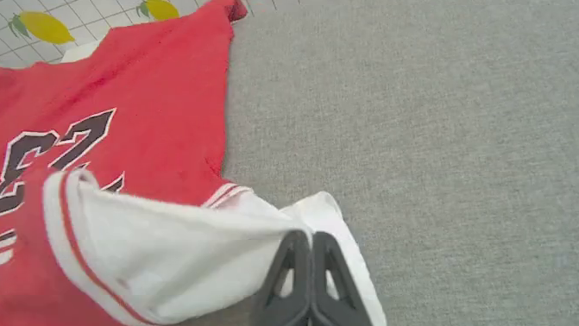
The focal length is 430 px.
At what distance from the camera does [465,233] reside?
18.7 cm

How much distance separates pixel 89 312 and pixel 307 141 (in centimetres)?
14.5

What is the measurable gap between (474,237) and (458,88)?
0.095 m

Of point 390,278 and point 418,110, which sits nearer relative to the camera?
point 390,278

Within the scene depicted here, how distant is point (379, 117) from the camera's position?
0.244m

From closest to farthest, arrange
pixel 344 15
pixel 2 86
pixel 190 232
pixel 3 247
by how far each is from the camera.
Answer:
pixel 190 232 < pixel 3 247 < pixel 344 15 < pixel 2 86

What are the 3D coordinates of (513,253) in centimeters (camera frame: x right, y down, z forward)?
(9.5, 3.8, 17.6)

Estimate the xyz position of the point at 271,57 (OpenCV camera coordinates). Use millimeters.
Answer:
(-13, -77, 322)

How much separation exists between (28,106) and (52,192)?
296 millimetres

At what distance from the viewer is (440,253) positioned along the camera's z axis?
18.4 centimetres

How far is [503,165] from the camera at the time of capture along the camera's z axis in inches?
7.96

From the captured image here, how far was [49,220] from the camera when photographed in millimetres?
139

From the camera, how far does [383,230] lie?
19.9 cm

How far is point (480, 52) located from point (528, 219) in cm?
11.6

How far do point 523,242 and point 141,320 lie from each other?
0.515 feet

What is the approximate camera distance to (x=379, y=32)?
0.987 ft

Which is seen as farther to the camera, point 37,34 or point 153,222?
point 37,34

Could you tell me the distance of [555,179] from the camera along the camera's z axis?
0.625ft

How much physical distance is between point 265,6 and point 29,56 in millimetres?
552

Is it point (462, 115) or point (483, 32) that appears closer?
point (462, 115)

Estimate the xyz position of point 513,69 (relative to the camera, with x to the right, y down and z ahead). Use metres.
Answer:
(0.125, -0.052, 0.238)

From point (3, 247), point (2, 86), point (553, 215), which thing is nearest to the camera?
point (553, 215)

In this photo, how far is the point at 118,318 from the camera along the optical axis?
0.486 ft
